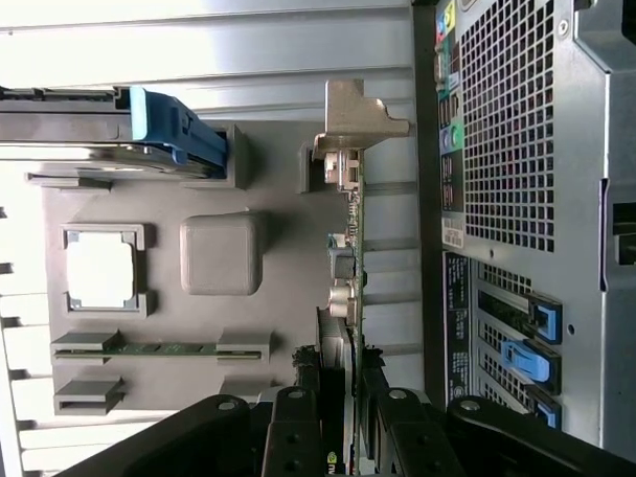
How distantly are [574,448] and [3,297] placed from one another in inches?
13.84

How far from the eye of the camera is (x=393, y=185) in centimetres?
29.3

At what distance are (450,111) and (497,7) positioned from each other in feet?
0.232

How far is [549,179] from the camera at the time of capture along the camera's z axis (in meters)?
0.156

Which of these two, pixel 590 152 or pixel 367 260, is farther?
pixel 367 260

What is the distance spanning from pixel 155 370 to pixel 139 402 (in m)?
0.027

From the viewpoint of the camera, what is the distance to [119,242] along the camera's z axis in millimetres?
271

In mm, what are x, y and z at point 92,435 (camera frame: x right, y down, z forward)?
(-171, 150, 306)

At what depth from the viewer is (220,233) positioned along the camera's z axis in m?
0.148

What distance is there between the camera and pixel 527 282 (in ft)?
0.585

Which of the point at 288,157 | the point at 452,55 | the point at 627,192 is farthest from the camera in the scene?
the point at 288,157

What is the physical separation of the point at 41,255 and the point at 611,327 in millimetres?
334

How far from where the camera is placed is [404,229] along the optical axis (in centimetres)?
29.6

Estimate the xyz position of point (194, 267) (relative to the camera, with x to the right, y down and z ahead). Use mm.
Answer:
(-45, 10, 150)

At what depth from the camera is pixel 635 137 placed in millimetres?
125

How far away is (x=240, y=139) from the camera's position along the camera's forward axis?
261mm

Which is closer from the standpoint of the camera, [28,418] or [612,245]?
[612,245]
